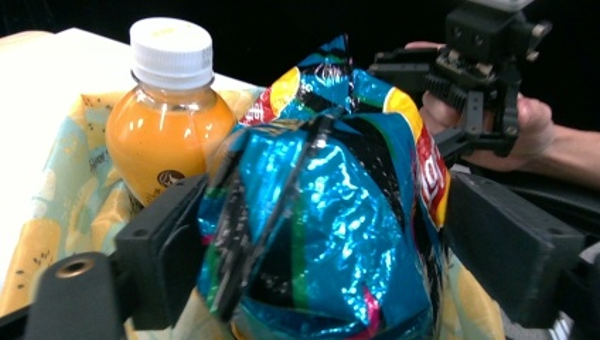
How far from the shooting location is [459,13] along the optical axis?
0.224 metres

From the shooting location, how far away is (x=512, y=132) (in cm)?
19.5

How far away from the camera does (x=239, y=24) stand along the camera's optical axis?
1039 millimetres

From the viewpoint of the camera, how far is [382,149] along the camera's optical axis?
6.2 cm

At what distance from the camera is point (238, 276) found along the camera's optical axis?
58mm

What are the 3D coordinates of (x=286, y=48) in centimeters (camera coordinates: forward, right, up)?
(104.0, -4.7, 41.1)

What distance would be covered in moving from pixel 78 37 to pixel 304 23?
684 millimetres

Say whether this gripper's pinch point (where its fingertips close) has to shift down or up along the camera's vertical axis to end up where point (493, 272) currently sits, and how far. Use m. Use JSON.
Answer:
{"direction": "down", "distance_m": 0.018}

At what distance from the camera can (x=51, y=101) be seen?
0.322 m

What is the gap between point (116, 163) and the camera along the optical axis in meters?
0.129

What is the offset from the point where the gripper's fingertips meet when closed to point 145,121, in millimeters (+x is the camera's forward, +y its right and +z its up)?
(10, -72, 27)

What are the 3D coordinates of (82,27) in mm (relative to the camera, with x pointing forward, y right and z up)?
(1207, -863, 565)

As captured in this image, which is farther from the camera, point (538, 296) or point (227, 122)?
point (227, 122)

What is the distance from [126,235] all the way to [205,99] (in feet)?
0.266

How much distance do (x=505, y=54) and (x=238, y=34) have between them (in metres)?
0.997

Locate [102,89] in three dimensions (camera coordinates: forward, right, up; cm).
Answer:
(35.6, -23.1, 9.4)

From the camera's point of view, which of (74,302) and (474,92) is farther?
(474,92)

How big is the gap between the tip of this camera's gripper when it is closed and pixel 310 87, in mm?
41

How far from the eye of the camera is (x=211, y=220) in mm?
68

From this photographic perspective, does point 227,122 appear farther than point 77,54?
No

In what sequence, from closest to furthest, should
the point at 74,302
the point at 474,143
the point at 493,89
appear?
the point at 74,302 < the point at 474,143 < the point at 493,89

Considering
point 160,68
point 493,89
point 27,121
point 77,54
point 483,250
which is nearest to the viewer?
point 483,250

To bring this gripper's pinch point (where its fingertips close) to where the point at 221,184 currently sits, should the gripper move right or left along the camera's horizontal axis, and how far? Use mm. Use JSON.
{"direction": "left", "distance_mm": 27}

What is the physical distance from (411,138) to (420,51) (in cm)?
22.3

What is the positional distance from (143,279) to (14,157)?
11.41 inches

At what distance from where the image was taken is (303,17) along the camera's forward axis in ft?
3.126
